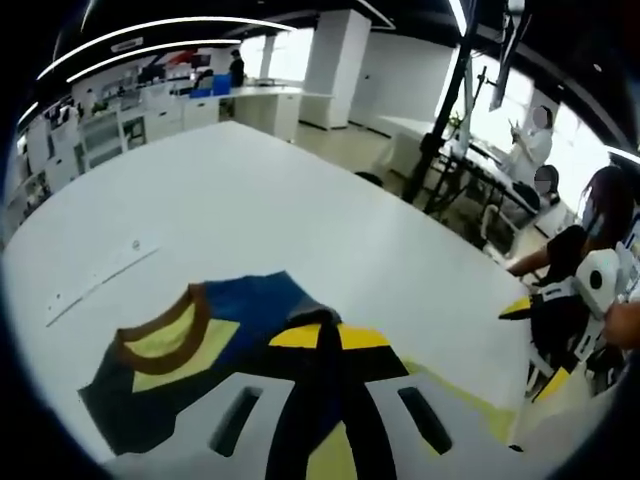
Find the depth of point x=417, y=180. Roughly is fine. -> 0.61 m.
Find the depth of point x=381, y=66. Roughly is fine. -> 3.30 m.
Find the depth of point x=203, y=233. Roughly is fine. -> 0.28 m.
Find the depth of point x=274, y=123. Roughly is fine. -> 2.45 m.
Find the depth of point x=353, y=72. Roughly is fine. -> 3.19 m.
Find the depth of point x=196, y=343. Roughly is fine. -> 0.16 m.
